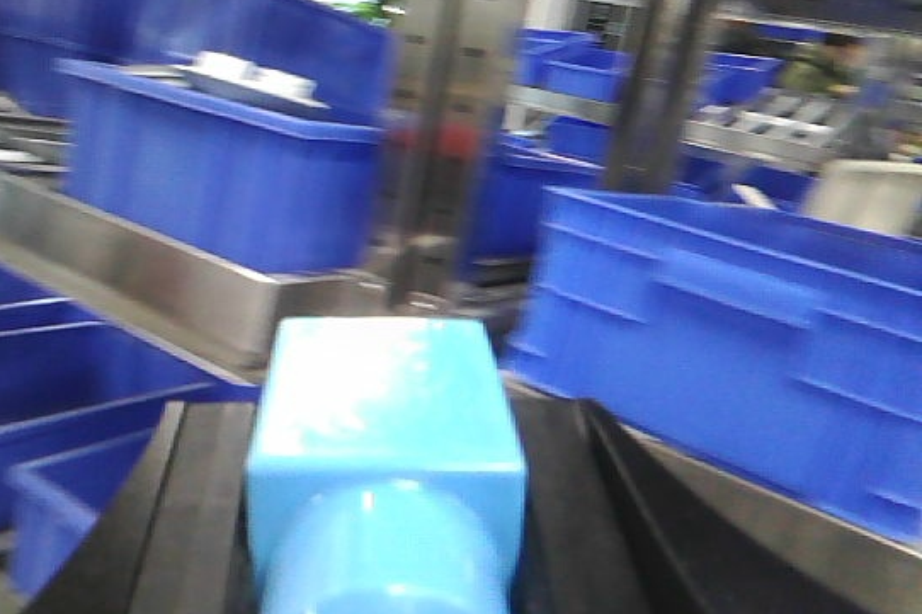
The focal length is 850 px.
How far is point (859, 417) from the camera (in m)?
0.57
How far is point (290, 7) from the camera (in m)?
1.43
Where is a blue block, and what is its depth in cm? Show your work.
Location: (387, 448)
Opposite edges: (247, 494), (523, 494)
Apparent span = 523 − 247 = 276 px
Physical span ≈ 3.1 cm
Distance = focal length × physical span / apparent span = 850 × 3.1 / 276 = 9.5 cm
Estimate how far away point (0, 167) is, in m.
1.17
